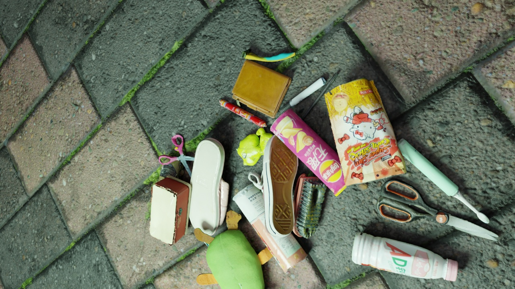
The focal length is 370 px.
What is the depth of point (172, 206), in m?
0.935
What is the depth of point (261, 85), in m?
0.885
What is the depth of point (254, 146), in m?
0.902
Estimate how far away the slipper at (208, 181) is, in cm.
96.9
